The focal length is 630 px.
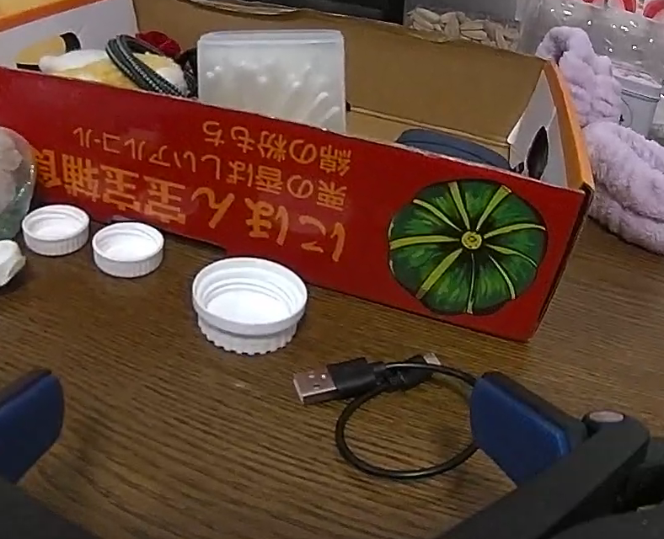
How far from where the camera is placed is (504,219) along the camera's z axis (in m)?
0.220

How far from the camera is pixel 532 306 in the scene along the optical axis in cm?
23.6

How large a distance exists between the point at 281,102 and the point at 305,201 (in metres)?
0.047

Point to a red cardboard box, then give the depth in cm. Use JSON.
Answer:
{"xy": [235, 194], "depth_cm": 24.5}

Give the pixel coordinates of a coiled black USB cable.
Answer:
(387, 404)

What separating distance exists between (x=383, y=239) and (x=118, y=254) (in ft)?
0.354

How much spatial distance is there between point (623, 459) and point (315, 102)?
0.674 feet

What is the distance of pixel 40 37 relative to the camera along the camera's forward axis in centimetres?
35.1

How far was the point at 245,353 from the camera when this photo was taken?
220mm

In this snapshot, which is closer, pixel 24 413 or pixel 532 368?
pixel 24 413

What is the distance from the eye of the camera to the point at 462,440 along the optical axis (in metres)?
0.201

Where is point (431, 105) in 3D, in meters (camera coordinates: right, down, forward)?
(0.072, -0.114, 0.429)

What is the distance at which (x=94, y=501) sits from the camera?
0.159 m

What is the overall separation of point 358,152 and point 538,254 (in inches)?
3.01

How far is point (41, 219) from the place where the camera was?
0.842ft

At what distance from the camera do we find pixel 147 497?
16.3 cm

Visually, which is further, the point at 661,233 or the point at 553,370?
the point at 661,233

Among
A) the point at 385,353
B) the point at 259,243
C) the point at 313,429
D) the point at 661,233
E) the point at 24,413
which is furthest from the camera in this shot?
the point at 661,233

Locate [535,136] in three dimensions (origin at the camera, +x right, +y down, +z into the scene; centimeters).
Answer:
(12.0, -7.6, 34.7)
